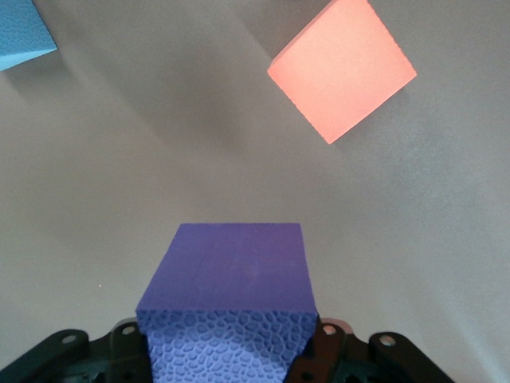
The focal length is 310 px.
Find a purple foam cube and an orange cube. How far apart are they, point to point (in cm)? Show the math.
Purple foam cube: at (227, 311), depth ≈ 9.9 cm
Orange cube: at (344, 64), depth ≈ 17.1 cm
Gap in the image plane ≈ 12.4 cm
Depth gap = 17.1 − 9.9 = 7.2 cm
Straight-line distance = √(gap in the image plane² + depth gap²) = √(12.4² + 7.2²) = 14.3 cm
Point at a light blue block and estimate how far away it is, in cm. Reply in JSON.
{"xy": [25, 37], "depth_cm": 22.0}
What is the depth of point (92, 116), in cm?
27.1
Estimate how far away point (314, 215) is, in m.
0.29
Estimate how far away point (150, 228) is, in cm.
32.8
